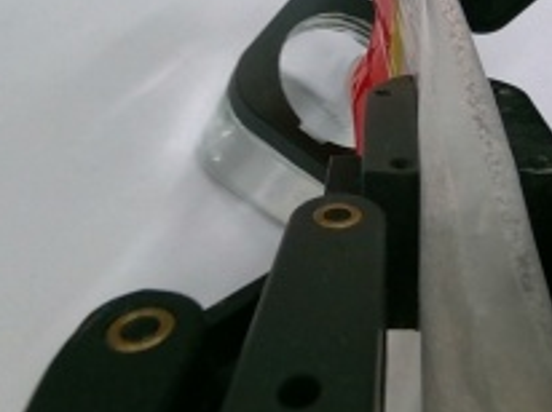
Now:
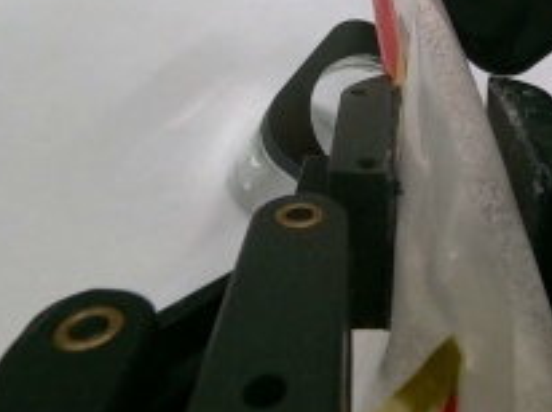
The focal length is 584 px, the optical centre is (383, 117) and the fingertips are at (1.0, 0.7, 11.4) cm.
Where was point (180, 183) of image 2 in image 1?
[147, 155]
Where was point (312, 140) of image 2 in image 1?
[282, 101]
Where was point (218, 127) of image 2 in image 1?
[185, 96]
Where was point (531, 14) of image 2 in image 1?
out of view
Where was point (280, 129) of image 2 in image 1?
[249, 93]
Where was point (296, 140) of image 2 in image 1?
[265, 101]
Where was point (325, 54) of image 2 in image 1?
[293, 13]
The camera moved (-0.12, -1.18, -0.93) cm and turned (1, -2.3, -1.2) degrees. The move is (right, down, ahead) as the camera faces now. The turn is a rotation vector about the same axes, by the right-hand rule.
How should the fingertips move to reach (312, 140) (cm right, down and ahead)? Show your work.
In image 1: (282, 101)
Lens distortion: small
Corrected for the turn = (282, 101) rotated by (-1, 2.3, 1.2) degrees = (306, 109)
Disparity in y = 109 - 140 = -31 px
Pixels from centre = 109 - 117 = -8 px
Depth = (focal length · move down - pixels from centre · move ahead) / disparity = (584 · (-1.18) - (-8) · (-0.93)) / (-31) = (-689.12 - 7.44) / (-31) = -696.56 / (-31) = 22.5 cm
Right of the camera = (x - centre x) · depth / focal length = (312 - 383) · 22.5 / 584 = -2.7 cm
Down from the camera = (y - centre y) · depth / focal length = (140 - 117) · 22.5 / 584 = 0.9 cm
Offset = (right, down, depth) - fingertips = (-2.7, 0.9, 22.5) - (1.0, 0.7, 11.4) = (-3.7, 0.2, 11.1) cm
If I closed now, would that point be between the fingertips? no
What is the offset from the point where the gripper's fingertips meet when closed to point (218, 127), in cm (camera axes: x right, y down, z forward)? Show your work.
In image 1: (185, 96)
Lens distortion: small
Corrected for the turn = (185, 96) rotated by (-1, 2.3, 1.2) degrees = (211, 103)
Disparity in y = 103 - 127 = -24 px
Pixels from centre = 103 - 117 = -14 px
Depth = (focal length · move down - pixels from centre · move ahead) / disparity = (584 · (-1.18) - (-14) · (-0.93)) / (-24) = (-689.12 - 13.02) / (-24) = -702.14 / (-24) = 29.3 cm
Right of the camera = (x - centre x) · depth / focal length = (218 - 383) · 29.3 / 584 = -8.3 cm
Down from the camera = (y - centre y) · depth / focal length = (127 - 117) · 29.3 / 584 = 0.5 cm
Offset = (right, down, depth) - fingertips = (-8.3, 0.5, 29.3) - (1.0, 0.7, 11.4) = (-9.3, -0.2, 17.9) cm
If I closed now, would that point be between the fingertips? no
